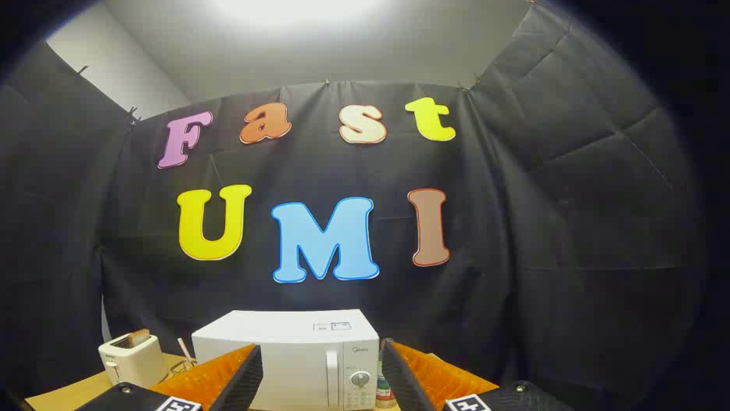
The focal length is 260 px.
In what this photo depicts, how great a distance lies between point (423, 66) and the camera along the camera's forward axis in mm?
1849

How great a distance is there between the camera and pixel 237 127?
96.7 centimetres

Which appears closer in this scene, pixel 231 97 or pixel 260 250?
pixel 260 250

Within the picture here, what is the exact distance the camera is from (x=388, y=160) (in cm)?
94.6

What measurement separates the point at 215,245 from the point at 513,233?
3.460ft

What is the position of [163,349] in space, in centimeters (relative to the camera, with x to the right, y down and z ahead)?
(-74.7, 59.4, 58.4)

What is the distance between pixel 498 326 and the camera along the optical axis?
728 millimetres

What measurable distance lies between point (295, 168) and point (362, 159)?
24.7cm

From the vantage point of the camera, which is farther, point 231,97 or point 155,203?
point 231,97

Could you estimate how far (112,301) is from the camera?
590 millimetres

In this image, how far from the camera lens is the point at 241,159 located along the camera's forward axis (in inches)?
35.63

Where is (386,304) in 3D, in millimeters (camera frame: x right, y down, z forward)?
(78, 360, 764)

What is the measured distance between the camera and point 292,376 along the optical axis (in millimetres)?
375

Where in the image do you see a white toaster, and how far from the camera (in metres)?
[130,358], 0.292 metres

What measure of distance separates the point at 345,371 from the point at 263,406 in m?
0.22

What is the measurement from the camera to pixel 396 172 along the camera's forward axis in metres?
0.93

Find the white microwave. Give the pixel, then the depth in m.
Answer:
(287,361), 0.382 m

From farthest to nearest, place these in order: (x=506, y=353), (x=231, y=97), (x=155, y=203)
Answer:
(x=231, y=97) → (x=155, y=203) → (x=506, y=353)

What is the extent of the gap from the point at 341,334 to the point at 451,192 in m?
0.69
